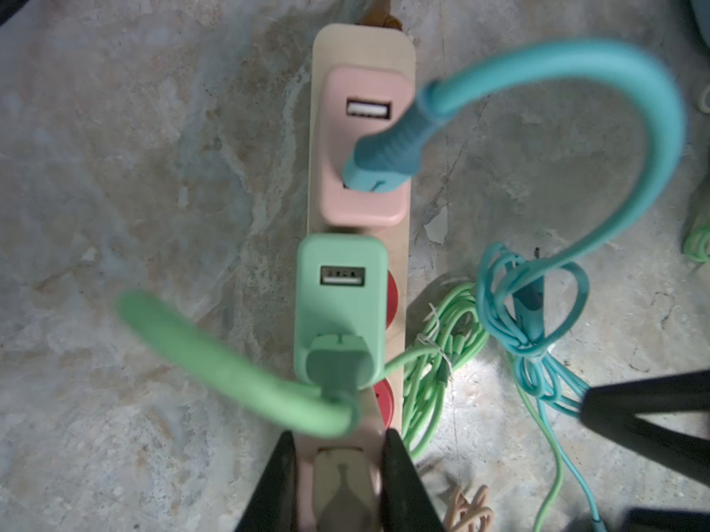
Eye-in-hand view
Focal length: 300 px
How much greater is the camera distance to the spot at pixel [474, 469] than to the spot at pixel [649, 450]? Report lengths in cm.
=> 8.8 cm.
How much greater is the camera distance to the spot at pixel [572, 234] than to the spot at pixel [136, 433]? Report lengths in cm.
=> 4.5 cm.
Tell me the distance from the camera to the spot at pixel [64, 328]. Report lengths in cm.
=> 14.3 cm.
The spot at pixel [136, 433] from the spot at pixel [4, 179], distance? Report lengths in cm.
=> 13.5 cm.
